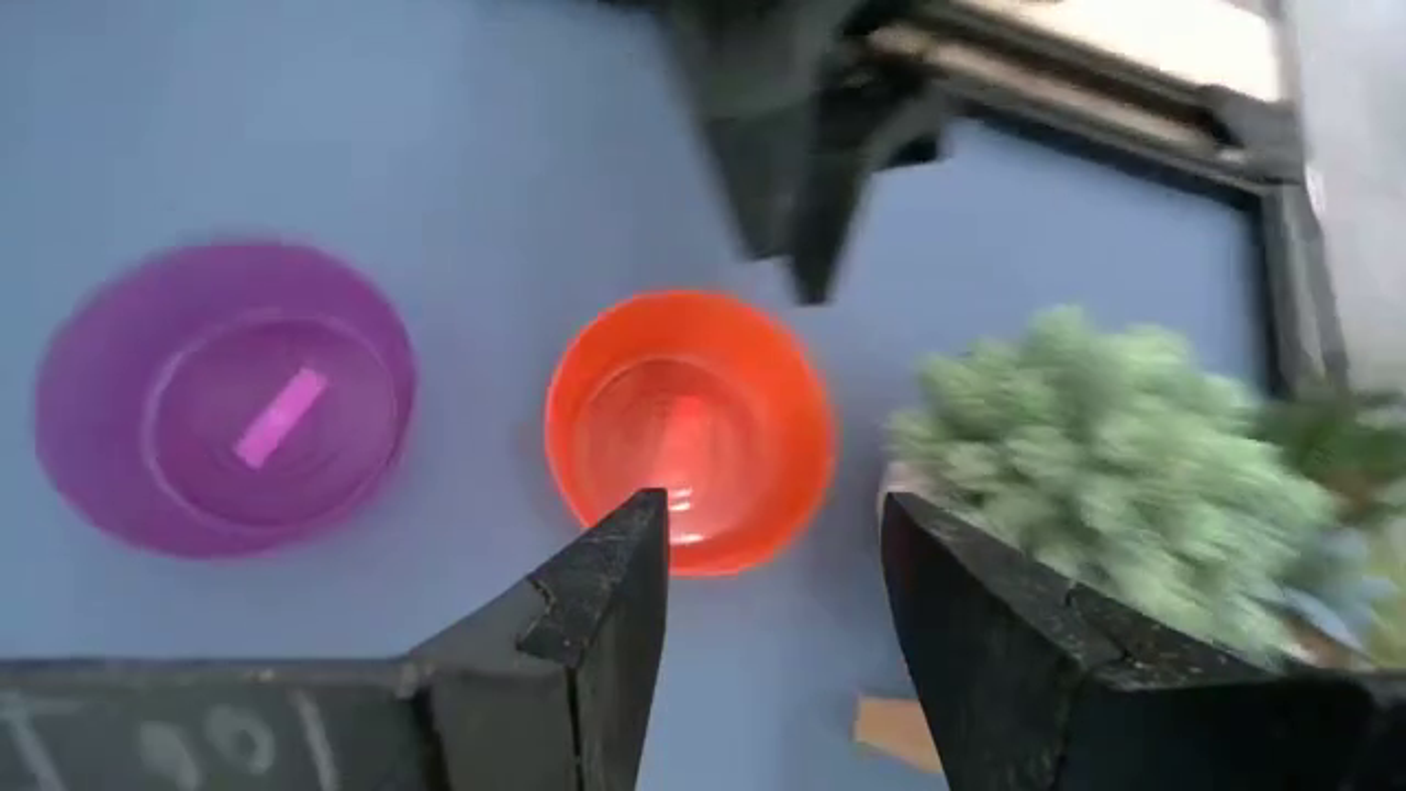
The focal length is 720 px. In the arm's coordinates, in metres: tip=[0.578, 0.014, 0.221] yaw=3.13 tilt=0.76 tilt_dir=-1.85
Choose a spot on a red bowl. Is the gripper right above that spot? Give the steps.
Red bowl: pixel (686, 429)
Where the gripper would land: (604, 619)
Error right in the picture: about 0.035 m
Error up in the picture: about 0.089 m
Picture right, in the arm's axes = (cos(yaw), sin(yaw)) = (cos(3.13), sin(3.13)) = (-1.000, 0.012)
Picture up, in the arm's axes = (-sin(yaw), cos(yaw)) = (-0.012, -1.000)
Move = error right * picture right + error up * picture up = 0.035 * (-1.000, 0.012) + 0.089 * (-0.012, -1.000) = (-0.036, -0.089) m
Goal = tip + move = (0.578, 0.014) + (-0.036, -0.089) = (0.542, -0.075) m
Length of the move = sqrt((-0.036)^2 + (-0.089)^2) = 0.096 m
Lined up (within 0.02 m)? 0.096 >= 0.02, so no
